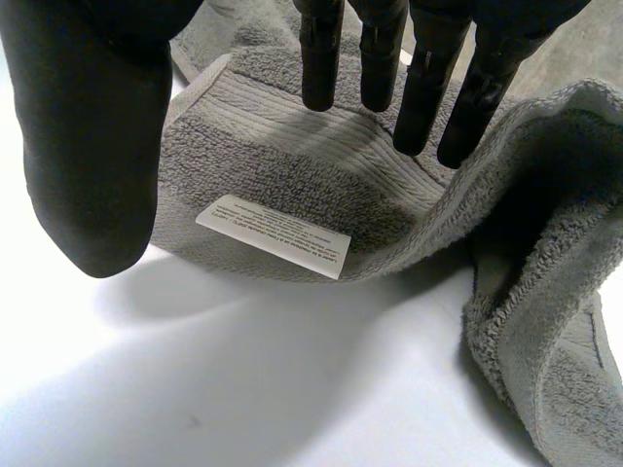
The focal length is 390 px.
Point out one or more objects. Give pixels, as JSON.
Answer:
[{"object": "white label", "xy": [274, 237]}]

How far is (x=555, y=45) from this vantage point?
57.3 centimetres

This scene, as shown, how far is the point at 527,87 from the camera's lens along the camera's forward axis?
1.999 ft

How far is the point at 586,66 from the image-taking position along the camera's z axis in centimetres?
55.2

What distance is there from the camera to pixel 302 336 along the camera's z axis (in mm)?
187
